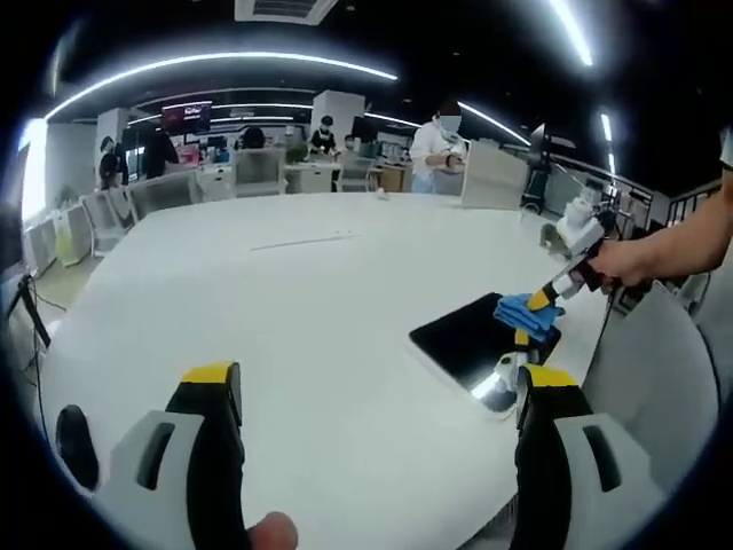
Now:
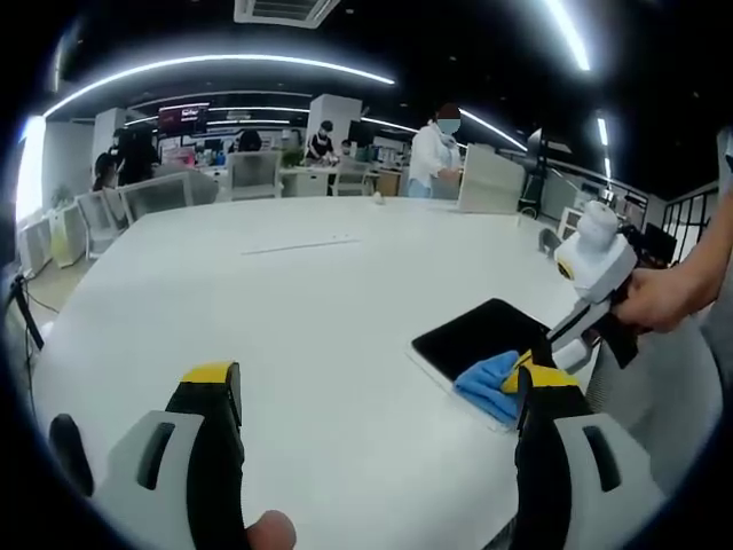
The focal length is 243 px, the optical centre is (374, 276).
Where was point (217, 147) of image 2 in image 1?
[220, 144]
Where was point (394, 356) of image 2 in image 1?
[393, 351]
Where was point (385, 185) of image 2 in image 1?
[389, 180]
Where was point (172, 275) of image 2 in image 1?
[178, 272]
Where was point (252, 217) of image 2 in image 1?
[256, 213]
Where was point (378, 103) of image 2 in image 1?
[381, 99]
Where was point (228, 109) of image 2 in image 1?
[231, 106]
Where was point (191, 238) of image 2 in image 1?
[196, 235]
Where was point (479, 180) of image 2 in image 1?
[482, 175]
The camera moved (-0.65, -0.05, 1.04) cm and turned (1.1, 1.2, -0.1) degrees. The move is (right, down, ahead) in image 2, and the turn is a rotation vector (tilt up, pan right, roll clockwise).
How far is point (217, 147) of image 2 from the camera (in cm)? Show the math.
Match in image 1: (220, 144)
Lens distortion: too large to triangulate
Depth ~ 286.7 cm
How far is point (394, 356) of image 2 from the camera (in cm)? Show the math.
Match in image 1: (393, 351)
Lens distortion: small
Corrected for the turn = (393, 351) rotated by (-1.1, -1.2, 0.1) degrees = (388, 356)
Shift in x = 388 - 394 = -6 px, too small to triangulate
Depth ~ 29.4 cm
